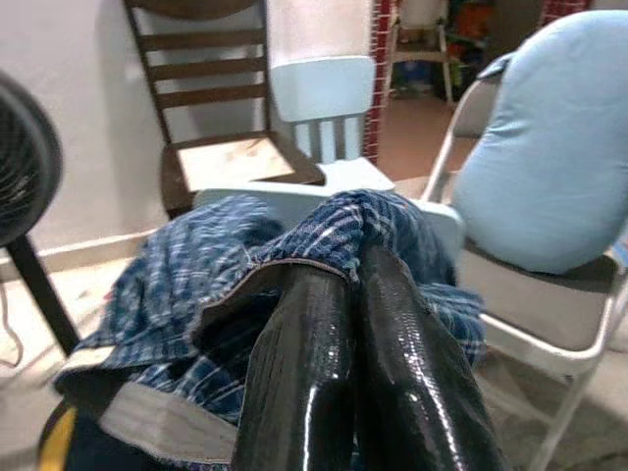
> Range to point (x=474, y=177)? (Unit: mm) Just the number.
809
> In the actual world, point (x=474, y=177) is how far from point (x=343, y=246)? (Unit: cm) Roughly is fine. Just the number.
80
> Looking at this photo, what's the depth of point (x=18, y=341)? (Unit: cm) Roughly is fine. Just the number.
114
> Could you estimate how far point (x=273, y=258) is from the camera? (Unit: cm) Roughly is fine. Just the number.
9
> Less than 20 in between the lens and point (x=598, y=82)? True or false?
false
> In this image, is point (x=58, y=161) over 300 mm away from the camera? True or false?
true
